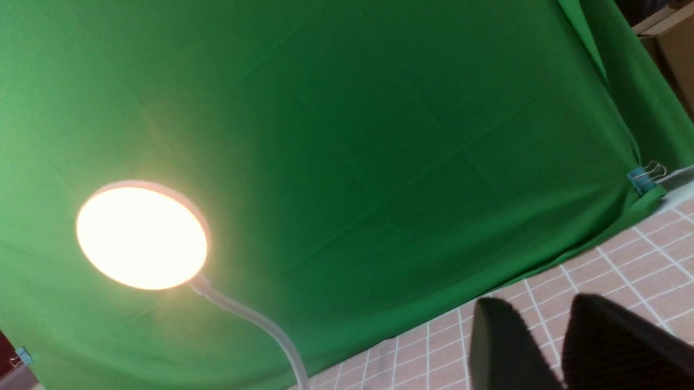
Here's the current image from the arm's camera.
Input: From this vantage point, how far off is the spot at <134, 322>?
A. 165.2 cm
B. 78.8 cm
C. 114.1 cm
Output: B
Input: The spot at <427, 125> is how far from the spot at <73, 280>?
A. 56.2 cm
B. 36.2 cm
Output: A
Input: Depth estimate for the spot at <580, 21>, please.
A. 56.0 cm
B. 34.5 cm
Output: A
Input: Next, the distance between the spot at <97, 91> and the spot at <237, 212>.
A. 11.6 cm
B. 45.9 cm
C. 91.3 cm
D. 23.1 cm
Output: D
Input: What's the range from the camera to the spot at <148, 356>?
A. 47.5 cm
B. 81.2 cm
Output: B
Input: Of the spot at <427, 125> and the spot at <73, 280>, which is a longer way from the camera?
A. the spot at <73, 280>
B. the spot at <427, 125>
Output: A
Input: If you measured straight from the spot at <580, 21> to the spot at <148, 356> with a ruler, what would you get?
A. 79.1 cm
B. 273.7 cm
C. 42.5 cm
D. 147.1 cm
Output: A
